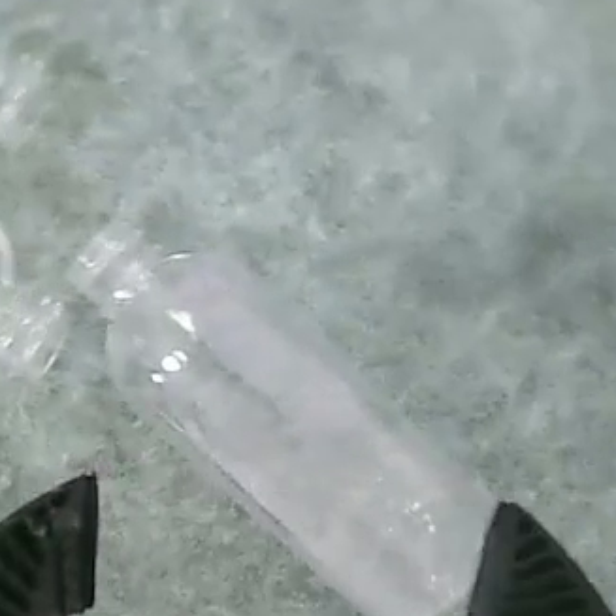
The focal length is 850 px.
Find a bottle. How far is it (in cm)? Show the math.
Location: (249, 389)
Endpoints: (218, 483), (335, 354)
Span in pixels = sqrt((335 - 218)**2 + (483 - 354)**2) = 174 px
Physical span ~ 4.6 cm
Distance = focal length * physical span / span in pixels = 850 * 4.6 / 174 = 22.5 cm
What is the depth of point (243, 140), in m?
0.19
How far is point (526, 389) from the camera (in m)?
0.21
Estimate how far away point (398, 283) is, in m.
0.20
